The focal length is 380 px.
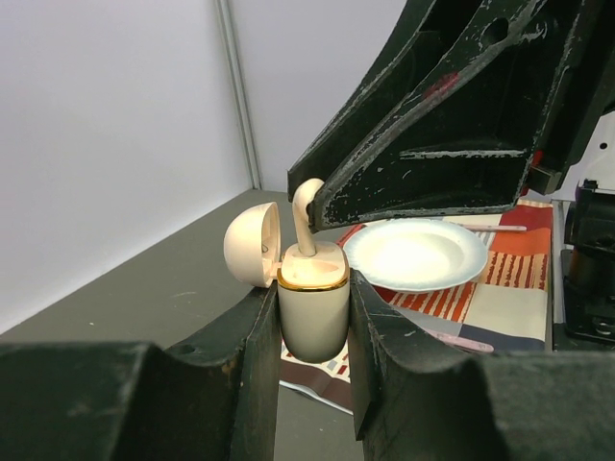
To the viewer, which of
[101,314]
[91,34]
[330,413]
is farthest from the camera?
[91,34]

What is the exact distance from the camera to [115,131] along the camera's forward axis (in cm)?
71.2

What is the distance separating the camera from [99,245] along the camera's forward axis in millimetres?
710

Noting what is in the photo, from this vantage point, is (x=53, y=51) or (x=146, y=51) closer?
(x=53, y=51)

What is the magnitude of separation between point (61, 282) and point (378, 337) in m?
0.736

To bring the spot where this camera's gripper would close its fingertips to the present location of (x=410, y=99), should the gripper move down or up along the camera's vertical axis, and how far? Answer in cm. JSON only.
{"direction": "up", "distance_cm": 6.2}

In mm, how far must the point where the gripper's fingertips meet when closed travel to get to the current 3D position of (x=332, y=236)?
565

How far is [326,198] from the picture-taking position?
125mm

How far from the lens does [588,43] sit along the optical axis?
0.120 metres

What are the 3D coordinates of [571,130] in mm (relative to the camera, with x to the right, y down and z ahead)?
(93, -36, 134)

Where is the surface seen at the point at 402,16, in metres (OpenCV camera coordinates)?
(0.035, -0.083, 0.144)

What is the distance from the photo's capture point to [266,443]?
0.306 ft

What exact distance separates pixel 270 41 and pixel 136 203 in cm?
47.9

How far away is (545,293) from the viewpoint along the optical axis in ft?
1.607

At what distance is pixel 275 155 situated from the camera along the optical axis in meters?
1.013

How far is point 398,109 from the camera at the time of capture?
4.80 inches

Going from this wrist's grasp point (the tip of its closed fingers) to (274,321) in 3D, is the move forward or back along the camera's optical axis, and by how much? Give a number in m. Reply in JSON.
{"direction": "back", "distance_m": 0.040}

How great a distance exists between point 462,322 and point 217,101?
0.762 m

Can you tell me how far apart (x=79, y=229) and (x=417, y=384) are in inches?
30.15

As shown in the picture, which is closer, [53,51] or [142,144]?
[53,51]

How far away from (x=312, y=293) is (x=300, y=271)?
0.011 metres

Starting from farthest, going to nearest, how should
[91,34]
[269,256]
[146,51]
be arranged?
1. [146,51]
2. [91,34]
3. [269,256]

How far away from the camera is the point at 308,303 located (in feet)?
0.348

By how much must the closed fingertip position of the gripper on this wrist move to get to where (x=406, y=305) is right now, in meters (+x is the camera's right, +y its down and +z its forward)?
(0.126, 0.081, 0.355)

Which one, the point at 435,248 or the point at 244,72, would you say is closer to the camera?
the point at 435,248

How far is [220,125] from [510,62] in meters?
0.899

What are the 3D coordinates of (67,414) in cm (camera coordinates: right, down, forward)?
(-2.1, 1.5, 3.1)
